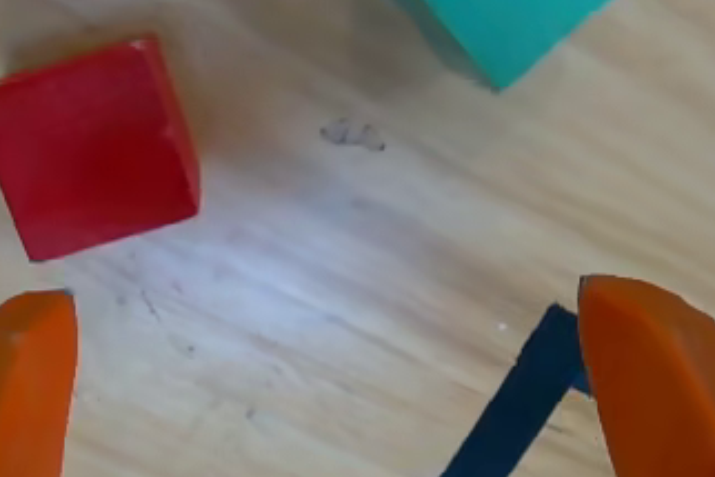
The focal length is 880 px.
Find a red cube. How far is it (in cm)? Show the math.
Pixel: (87, 147)
Edge pixels: (60, 64), (116, 237)
Apparent size = √((116 - 60)² + (237 - 64)²) = 182 px
Real size ≈ 3.9 cm
Depth = focal length · real size / apparent size = 880 · 3.9 / 182 = 18.9 cm
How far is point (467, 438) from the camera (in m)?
0.27
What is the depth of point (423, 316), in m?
0.25
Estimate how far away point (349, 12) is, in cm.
22.3
